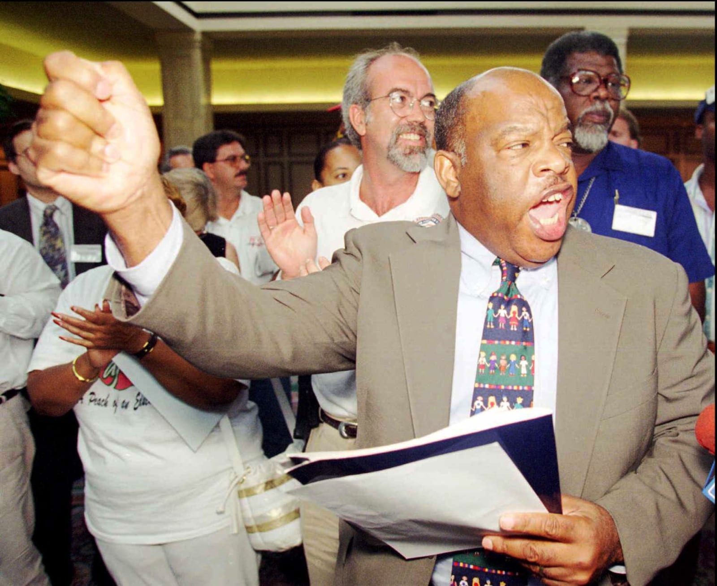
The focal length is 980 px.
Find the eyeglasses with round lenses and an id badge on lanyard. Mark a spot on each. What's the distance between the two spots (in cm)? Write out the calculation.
Eyeglasses with round lenses: at (408, 102), depth ≈ 191.4 cm
Id badge on lanyard: at (633, 219), depth ≈ 184.0 cm
Gap across the image ≈ 47.9 cm
Depth gap = 191.4 − 184.0 = 7.4 cm
Distance = √(gap across the image² + depth gap²) = √(47.9² + 7.4²) = 48.5 cm
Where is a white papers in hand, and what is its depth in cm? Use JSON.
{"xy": [431, 489], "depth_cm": 116.3}
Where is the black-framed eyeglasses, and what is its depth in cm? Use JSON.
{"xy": [597, 80], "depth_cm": 190.9}
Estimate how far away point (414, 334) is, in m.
1.307
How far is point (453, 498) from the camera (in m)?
1.168
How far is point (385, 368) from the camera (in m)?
1.303
